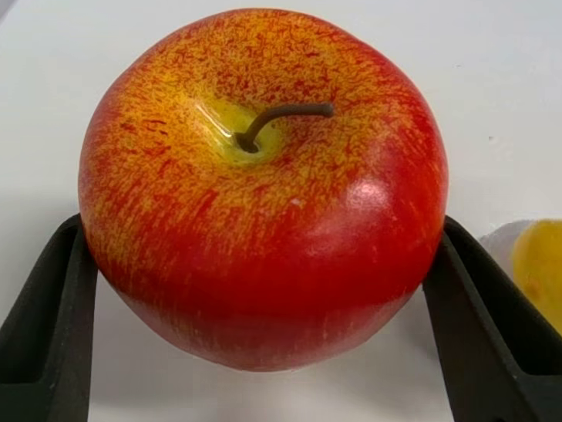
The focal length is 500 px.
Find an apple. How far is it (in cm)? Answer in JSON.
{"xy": [264, 205], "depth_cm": 8.5}
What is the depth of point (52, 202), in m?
0.23
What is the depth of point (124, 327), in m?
0.20
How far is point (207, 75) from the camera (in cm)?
10.1
